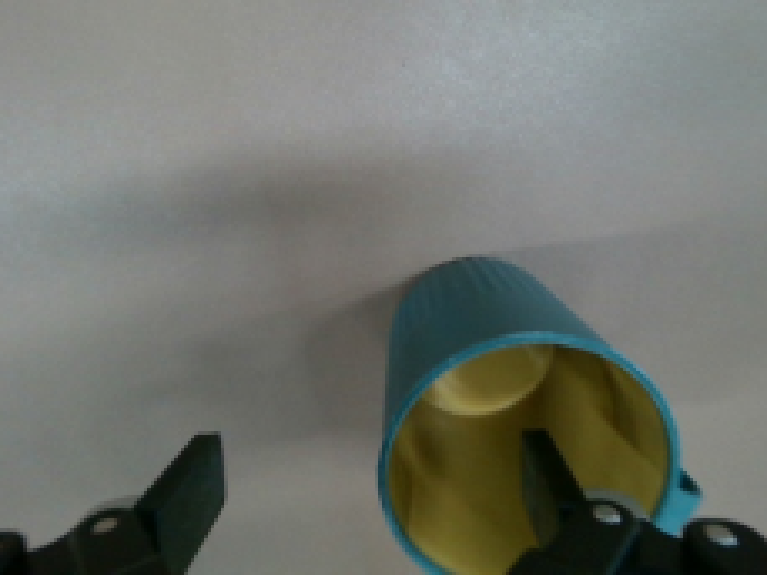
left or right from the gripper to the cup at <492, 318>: right
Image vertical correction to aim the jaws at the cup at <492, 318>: up
